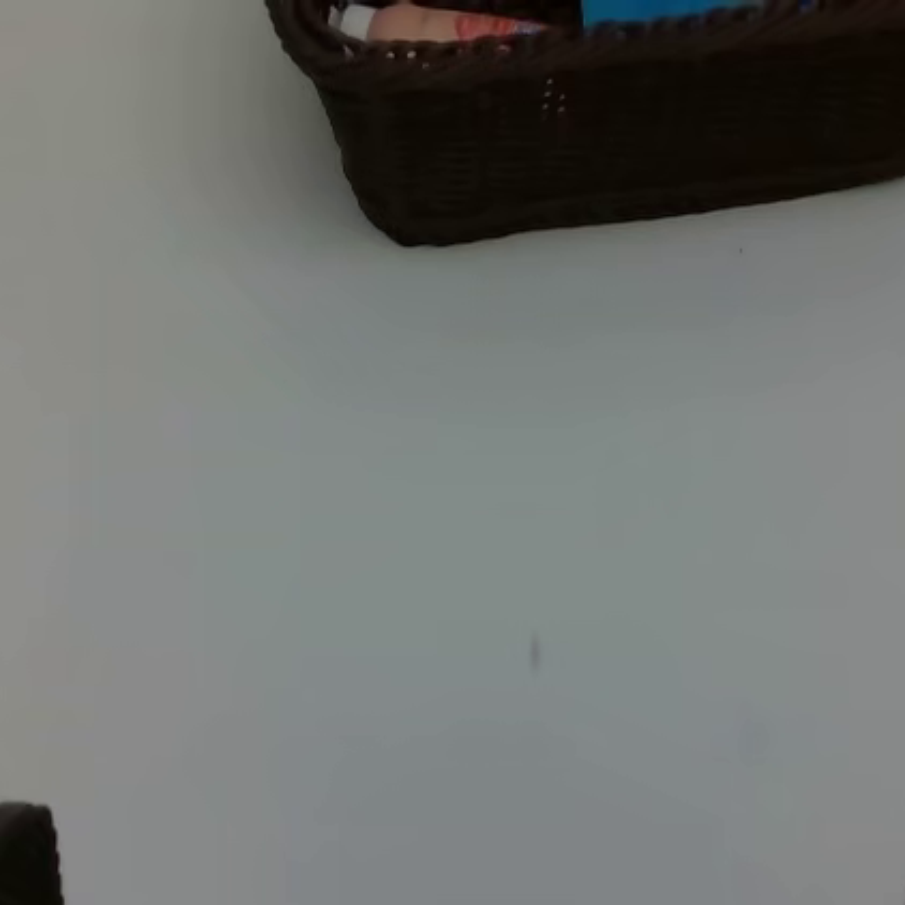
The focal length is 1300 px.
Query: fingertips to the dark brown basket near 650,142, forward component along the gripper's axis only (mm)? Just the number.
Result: 282
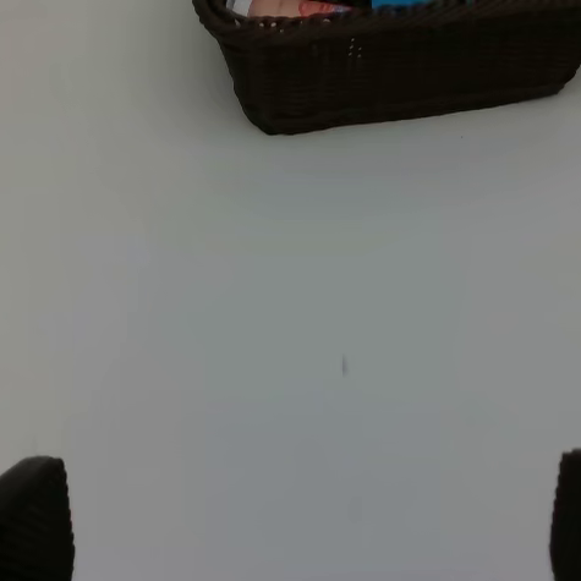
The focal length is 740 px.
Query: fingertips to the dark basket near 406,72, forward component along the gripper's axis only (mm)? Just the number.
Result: 280
